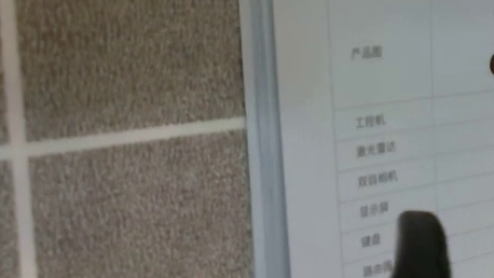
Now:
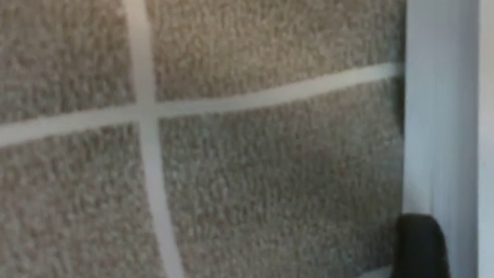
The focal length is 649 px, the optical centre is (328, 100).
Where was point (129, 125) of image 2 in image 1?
out of view
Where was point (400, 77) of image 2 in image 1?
out of view
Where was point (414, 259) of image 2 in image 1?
on the gripper
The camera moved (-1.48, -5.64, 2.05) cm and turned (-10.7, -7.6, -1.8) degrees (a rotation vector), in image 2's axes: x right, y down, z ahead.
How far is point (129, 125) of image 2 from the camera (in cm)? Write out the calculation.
In image 1: out of view, so can't triangulate
Estimated depth ≈ 9.9 cm
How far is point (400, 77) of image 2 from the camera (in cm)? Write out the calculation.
In image 1: out of view, so can't triangulate
Estimated depth ≈ 11.9 cm
